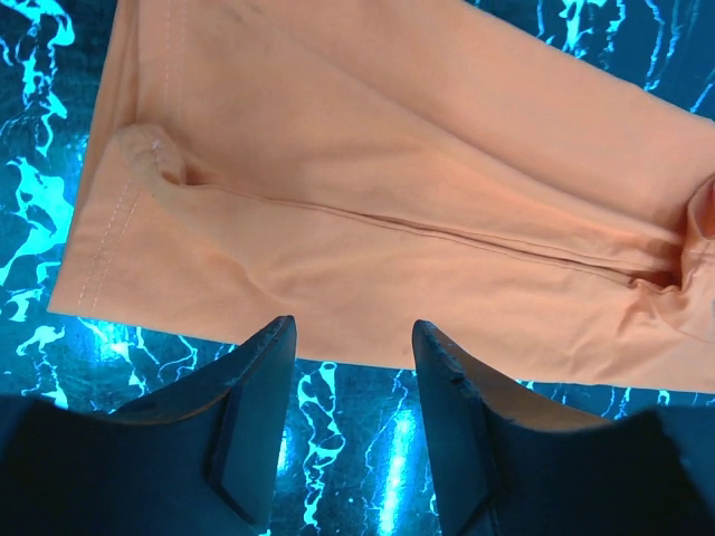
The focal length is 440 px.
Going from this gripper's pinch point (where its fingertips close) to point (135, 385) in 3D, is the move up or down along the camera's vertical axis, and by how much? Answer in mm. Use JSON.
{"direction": "down", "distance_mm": 42}

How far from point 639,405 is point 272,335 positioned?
1.367 ft

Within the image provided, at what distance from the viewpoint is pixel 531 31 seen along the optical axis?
0.779ft

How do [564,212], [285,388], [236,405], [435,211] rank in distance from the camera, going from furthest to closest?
[564,212]
[435,211]
[285,388]
[236,405]

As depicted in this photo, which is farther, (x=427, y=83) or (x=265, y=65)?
(x=427, y=83)

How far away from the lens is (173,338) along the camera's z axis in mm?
232

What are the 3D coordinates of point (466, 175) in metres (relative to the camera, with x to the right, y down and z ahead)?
(0.061, -0.055, 0.248)

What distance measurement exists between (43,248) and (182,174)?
0.07 metres

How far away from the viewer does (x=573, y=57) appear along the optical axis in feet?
0.81

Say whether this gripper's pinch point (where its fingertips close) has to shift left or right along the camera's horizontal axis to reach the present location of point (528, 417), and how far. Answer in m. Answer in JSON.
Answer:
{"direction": "right", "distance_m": 0.028}

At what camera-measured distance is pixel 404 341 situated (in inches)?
10.96

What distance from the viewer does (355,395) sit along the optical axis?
28.7cm

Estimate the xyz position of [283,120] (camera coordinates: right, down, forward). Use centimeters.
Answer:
(-3.6, -7.2, 20.5)

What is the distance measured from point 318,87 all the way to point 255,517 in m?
0.18

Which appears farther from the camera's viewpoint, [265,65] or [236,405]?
[265,65]

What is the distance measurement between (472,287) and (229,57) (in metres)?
0.19

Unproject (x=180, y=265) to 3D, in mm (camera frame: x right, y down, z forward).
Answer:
(-87, -3, 211)

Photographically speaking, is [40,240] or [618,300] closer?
[40,240]

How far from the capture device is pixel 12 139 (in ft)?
0.58

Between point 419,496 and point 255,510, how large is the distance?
28.9 cm

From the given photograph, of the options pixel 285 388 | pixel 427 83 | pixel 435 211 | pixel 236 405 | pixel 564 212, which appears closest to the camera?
pixel 236 405

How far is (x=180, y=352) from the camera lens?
0.24 metres

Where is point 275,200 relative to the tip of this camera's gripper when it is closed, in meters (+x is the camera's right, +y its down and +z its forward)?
(-0.040, -0.055, 0.067)

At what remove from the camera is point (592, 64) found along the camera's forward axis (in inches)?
10.13

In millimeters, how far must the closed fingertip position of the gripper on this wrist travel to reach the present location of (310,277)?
99

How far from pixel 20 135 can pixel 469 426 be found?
0.21 meters

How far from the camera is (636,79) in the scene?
0.27 metres
